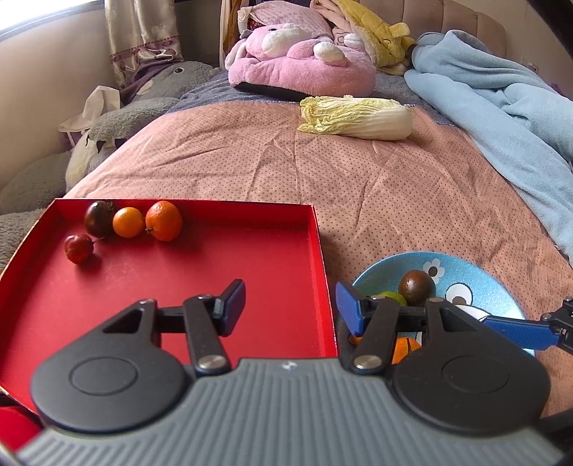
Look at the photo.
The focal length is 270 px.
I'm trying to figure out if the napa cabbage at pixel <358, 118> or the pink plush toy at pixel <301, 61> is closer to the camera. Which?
That's the napa cabbage.

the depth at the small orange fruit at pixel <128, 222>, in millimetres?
That's 241mm.

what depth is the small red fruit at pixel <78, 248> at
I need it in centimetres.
Roughly 20.5cm.

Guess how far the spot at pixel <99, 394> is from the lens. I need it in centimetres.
Roughly 3.8cm.

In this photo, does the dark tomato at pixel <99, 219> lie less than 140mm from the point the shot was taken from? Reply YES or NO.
NO.

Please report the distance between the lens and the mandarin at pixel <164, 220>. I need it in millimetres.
237mm or so.

